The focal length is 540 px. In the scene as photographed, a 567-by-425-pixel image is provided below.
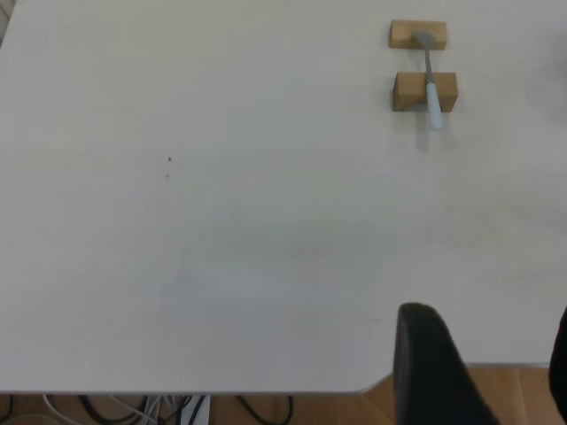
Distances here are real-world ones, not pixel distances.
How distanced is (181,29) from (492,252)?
0.421m

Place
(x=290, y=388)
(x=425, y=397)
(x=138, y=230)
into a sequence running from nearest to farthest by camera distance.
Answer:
(x=425, y=397) < (x=290, y=388) < (x=138, y=230)

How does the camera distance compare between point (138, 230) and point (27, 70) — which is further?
point (27, 70)

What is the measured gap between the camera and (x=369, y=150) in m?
0.557

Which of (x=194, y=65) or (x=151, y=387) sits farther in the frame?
(x=194, y=65)

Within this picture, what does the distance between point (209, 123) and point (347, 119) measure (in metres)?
0.146

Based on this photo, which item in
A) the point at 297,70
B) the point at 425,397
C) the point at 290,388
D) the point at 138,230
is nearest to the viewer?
the point at 425,397

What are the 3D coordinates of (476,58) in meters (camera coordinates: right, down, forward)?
(0.207, -0.178, 0.607)

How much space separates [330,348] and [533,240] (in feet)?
0.714

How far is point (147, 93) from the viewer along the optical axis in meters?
0.594

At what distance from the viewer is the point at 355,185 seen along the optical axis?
0.540m

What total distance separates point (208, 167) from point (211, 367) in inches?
7.86

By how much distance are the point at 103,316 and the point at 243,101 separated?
0.264m

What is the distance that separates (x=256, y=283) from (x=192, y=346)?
7.8 centimetres

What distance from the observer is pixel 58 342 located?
477mm

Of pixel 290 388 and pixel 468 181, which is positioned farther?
pixel 468 181

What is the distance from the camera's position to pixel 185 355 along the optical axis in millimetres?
470

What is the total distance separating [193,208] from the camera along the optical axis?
1.745 ft

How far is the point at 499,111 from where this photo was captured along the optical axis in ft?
1.888

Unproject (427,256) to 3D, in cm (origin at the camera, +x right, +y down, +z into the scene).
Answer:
(12.8, 3.5, 50.6)

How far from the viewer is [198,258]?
50.9 cm

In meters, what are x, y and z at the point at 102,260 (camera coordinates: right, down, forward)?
(-0.175, 0.039, 0.510)

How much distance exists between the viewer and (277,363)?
46.5 cm
